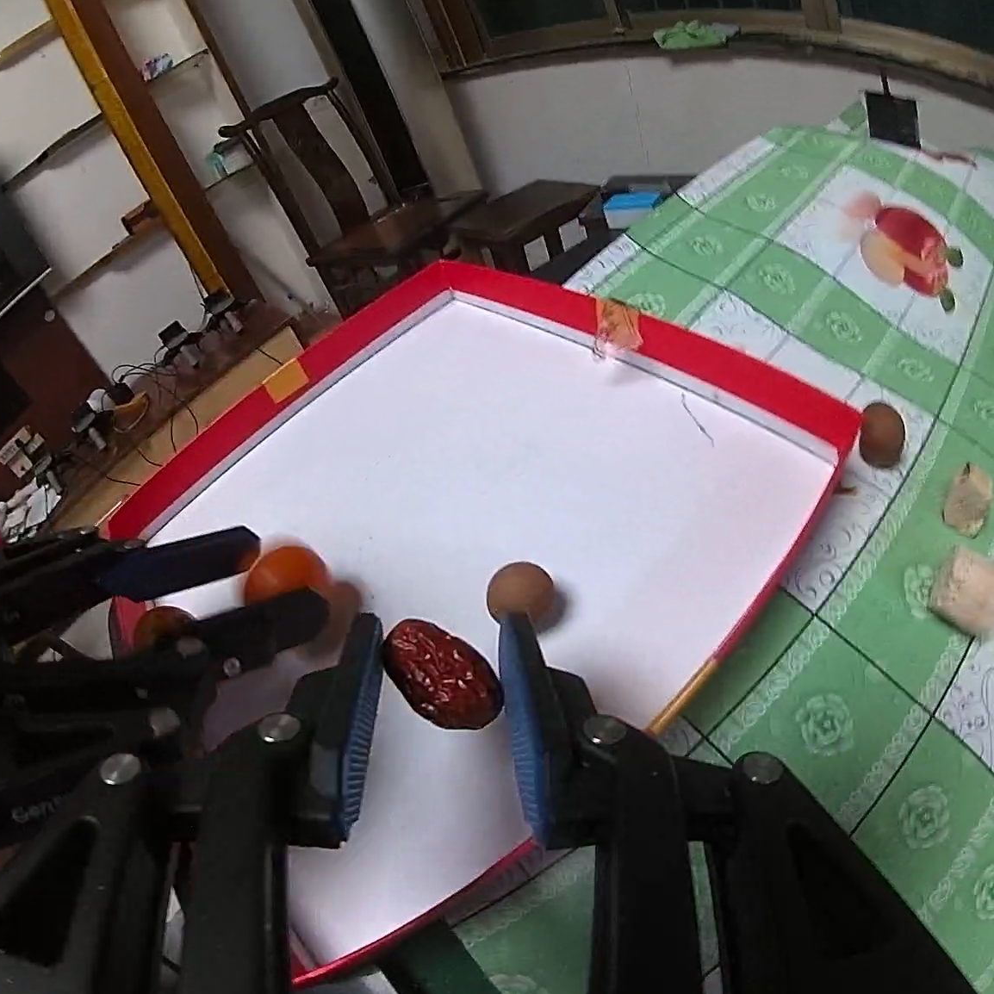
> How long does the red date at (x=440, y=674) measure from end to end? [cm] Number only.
3.0
